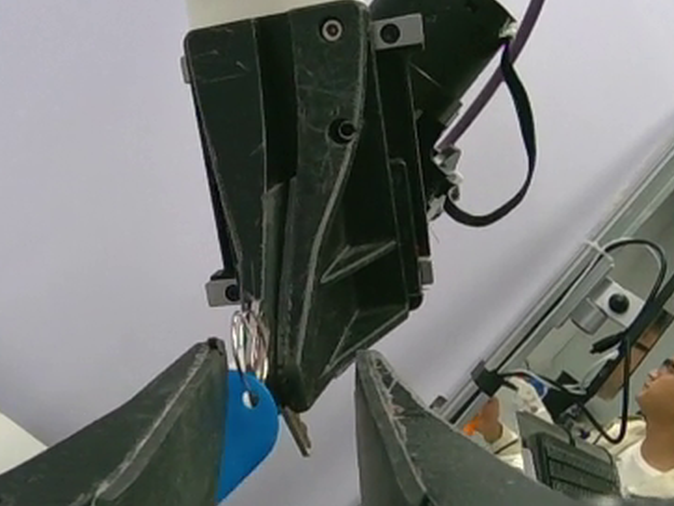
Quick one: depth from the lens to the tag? Approx. 151 millimeters
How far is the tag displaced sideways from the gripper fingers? 7 millimeters to the left
